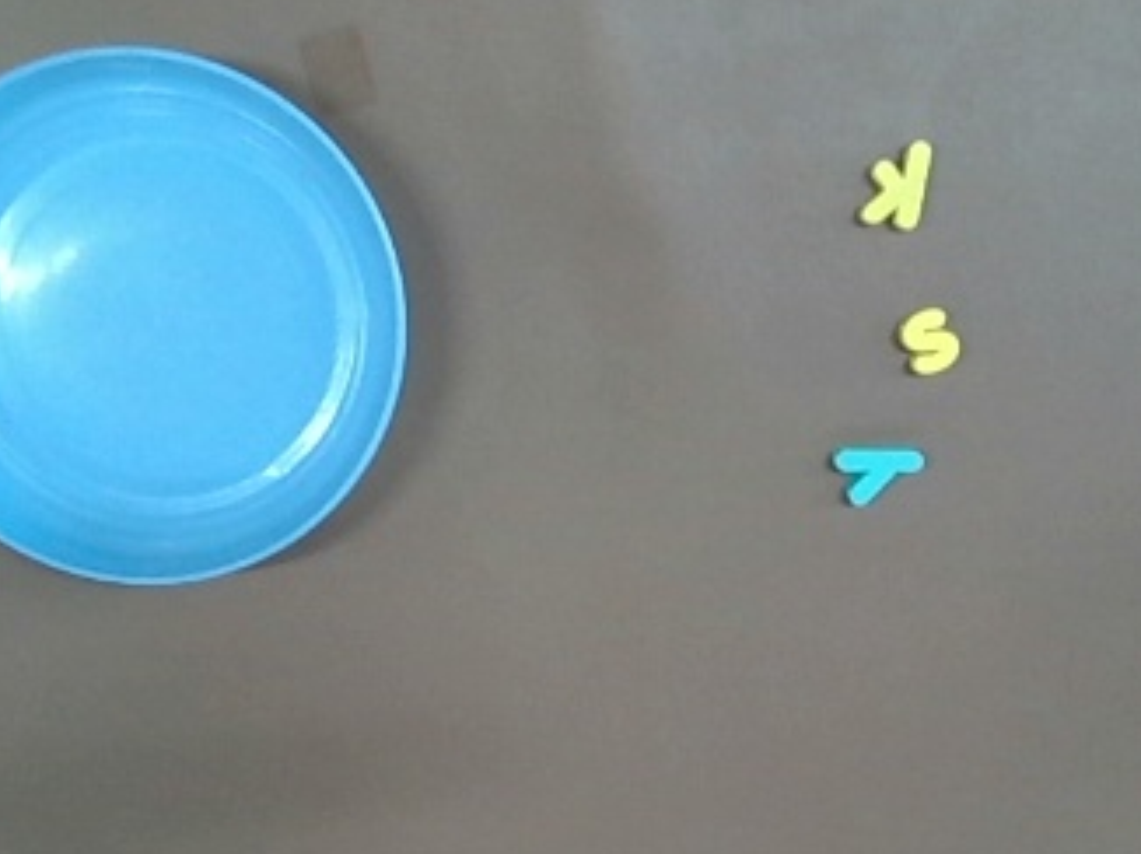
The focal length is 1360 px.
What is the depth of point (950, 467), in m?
0.548
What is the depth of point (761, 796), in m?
0.570
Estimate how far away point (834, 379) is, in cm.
54.0
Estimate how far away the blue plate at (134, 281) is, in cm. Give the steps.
Actual size ≈ 19.8 cm
Edge pixels: (136, 50), (136, 582)
Size in the image = 582 − 50 = 532 px
Depth = focal length × actual size ÷ size in the image = 1360 × 19.8 ÷ 532 = 50.6 cm
